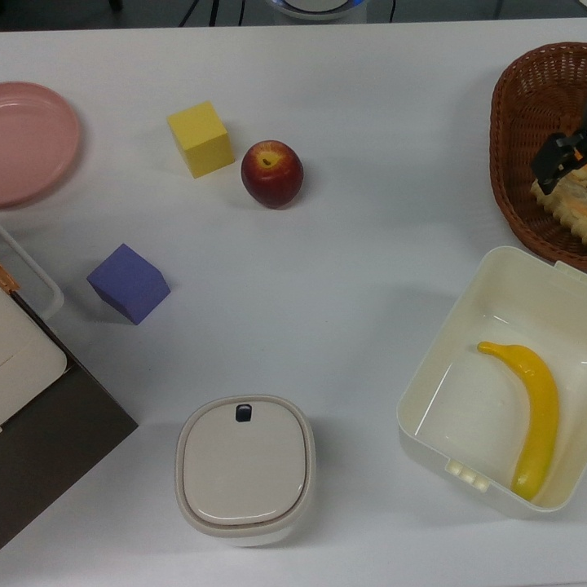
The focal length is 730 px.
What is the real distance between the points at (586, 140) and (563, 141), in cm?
2.4
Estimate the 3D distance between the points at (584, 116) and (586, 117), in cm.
0.2
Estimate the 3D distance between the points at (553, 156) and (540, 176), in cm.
3.7
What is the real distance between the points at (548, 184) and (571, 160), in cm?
4.9
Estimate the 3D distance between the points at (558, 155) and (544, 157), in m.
0.026
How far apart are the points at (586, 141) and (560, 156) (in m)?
0.032
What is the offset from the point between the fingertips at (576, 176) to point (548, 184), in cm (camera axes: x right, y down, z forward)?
-4.2, 1.4, -3.0
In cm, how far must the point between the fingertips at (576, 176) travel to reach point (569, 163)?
7.6
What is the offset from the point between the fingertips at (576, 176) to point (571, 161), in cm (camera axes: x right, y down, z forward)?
-2.6, -0.5, -7.2
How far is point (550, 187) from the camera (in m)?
0.846
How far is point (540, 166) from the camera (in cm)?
81.2
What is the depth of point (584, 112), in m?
0.762
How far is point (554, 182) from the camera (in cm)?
83.6
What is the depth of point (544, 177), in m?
0.806
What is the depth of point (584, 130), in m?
0.766
